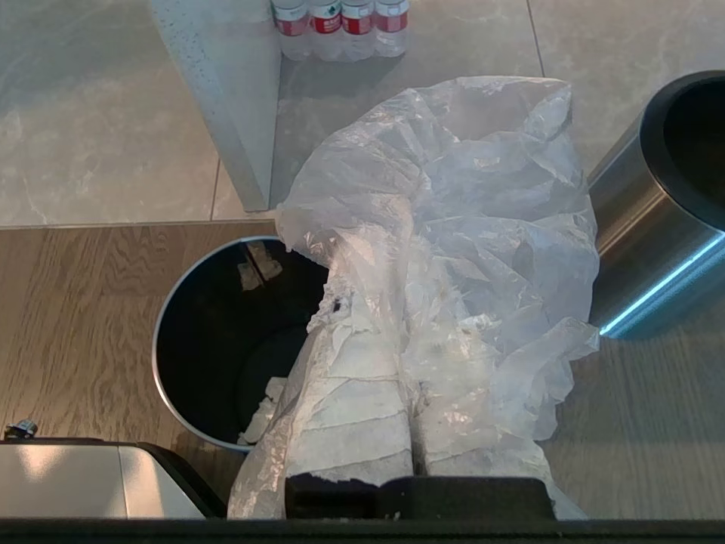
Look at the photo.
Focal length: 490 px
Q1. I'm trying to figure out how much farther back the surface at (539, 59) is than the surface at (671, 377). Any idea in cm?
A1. About 25.0 cm

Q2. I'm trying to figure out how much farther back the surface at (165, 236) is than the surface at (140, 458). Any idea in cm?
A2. About 38.6 cm

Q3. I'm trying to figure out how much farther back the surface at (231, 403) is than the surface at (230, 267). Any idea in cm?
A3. About 16.8 cm

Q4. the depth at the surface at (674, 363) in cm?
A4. About 73.4 cm

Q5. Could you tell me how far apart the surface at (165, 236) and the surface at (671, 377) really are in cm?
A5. About 83.3 cm

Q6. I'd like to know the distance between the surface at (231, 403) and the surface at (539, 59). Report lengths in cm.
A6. About 86.6 cm

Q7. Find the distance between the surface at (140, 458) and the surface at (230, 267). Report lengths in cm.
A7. About 20.0 cm

